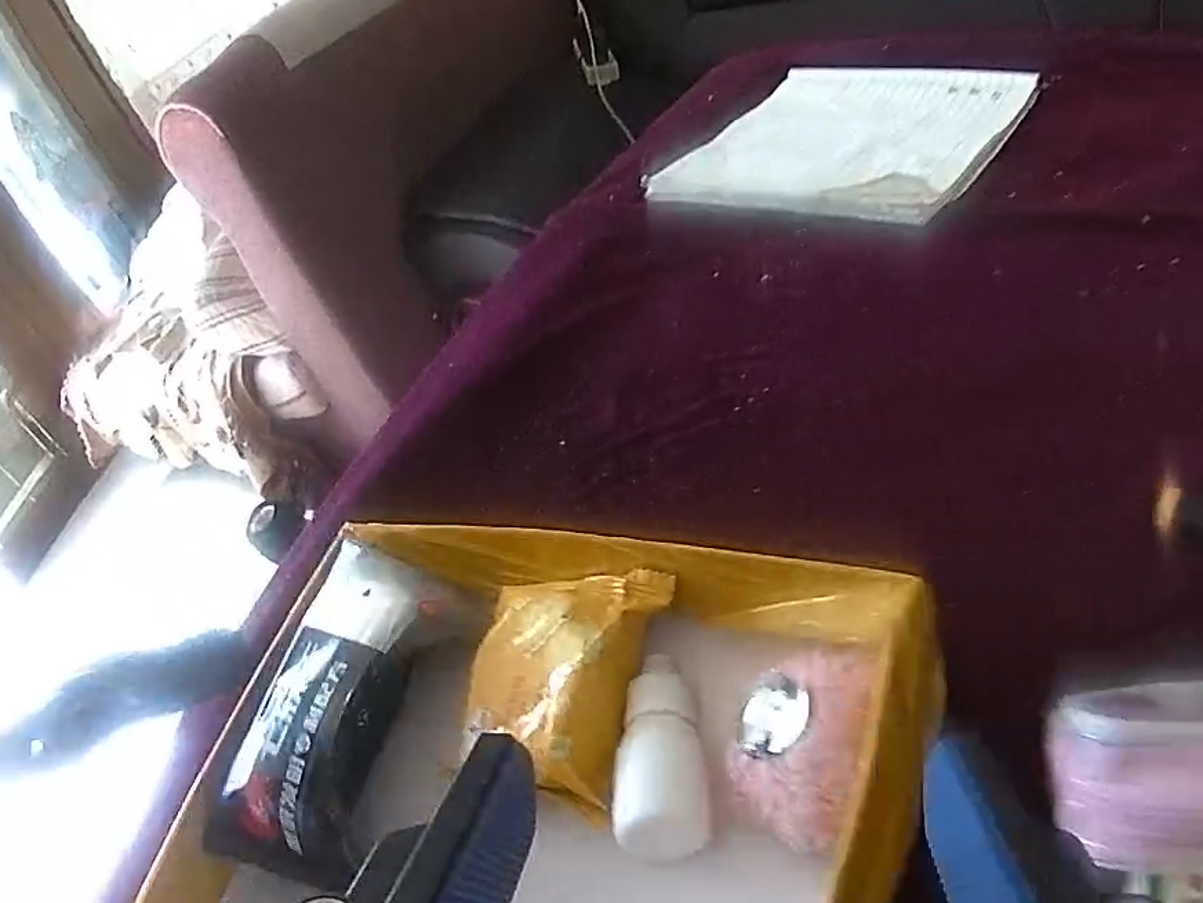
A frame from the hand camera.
A grasp on the white bottle at pixel x=665, y=820 requires a jaw opening of about 1.0 inches.
